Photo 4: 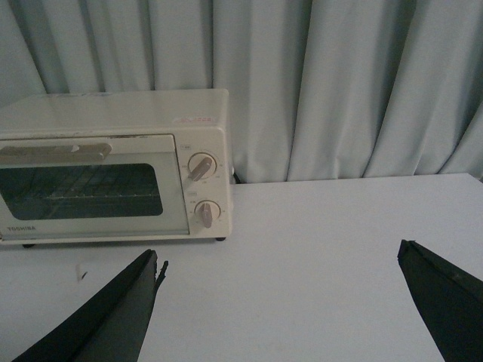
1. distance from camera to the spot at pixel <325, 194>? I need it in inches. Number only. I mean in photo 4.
24.0
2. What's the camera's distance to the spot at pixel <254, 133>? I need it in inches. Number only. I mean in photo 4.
22.7
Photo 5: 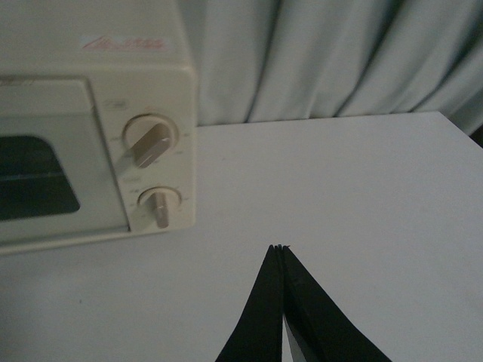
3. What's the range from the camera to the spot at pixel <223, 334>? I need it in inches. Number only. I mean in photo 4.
14.0
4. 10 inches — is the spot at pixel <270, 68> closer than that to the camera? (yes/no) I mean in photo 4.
no
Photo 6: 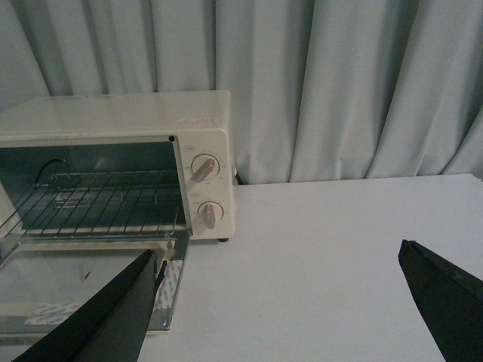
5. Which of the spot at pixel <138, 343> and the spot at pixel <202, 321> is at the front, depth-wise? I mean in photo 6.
spot at pixel <138, 343>
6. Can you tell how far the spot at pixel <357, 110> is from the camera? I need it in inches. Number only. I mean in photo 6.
22.1
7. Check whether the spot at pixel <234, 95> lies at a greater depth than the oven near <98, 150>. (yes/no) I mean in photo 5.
yes
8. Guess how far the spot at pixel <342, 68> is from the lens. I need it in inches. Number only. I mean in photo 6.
20.1
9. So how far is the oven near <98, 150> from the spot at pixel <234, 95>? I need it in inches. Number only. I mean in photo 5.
10.7
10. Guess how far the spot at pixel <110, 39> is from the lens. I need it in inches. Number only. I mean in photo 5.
7.5
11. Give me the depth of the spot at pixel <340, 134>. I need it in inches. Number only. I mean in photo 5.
20.0
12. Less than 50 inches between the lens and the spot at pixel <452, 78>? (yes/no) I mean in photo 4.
yes
